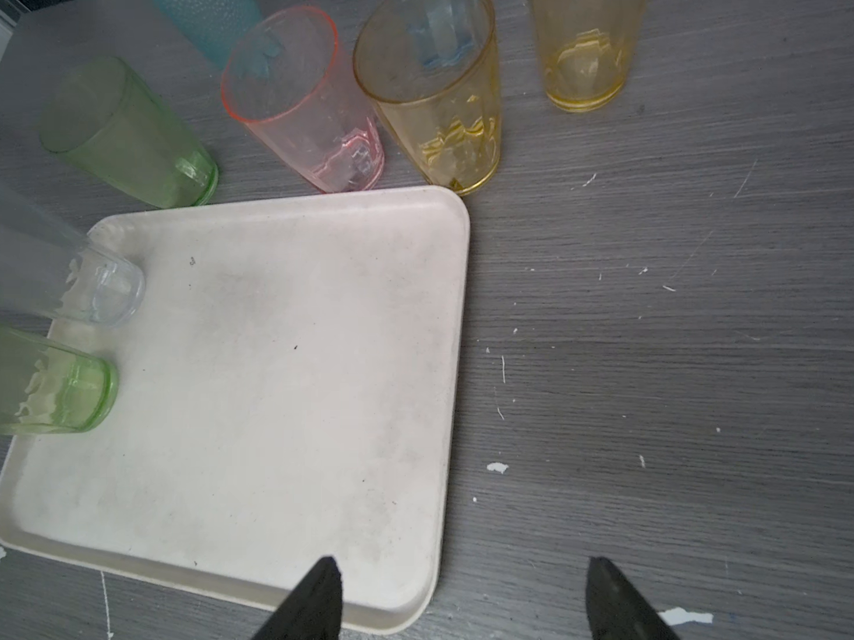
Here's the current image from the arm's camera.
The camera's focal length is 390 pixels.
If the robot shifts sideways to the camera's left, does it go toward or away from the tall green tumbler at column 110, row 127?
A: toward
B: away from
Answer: A
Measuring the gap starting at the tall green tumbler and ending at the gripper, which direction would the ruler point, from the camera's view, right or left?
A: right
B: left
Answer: A
